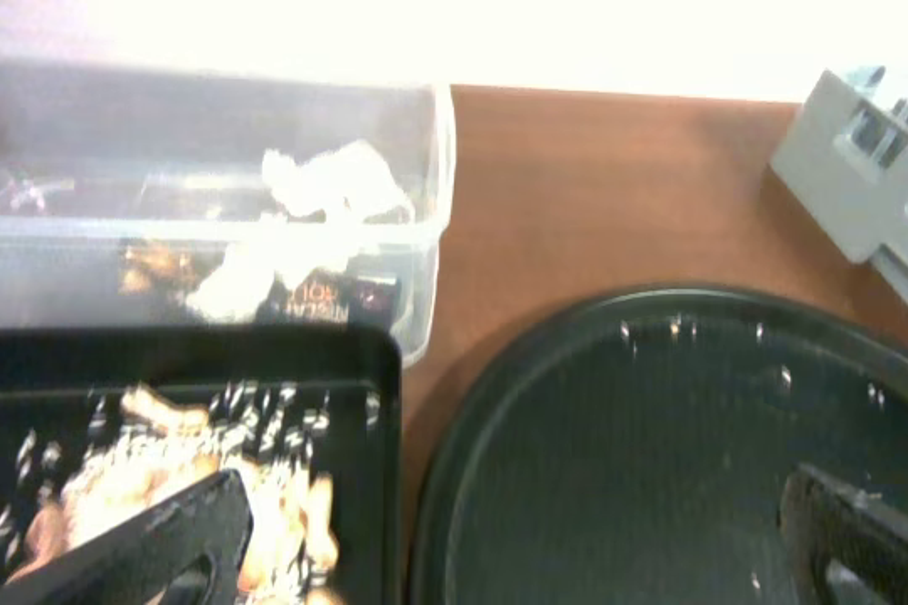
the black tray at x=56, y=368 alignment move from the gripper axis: left by 23.3 centimetres, down by 7.7 centimetres
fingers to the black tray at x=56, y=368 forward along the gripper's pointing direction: 15.9 centimetres
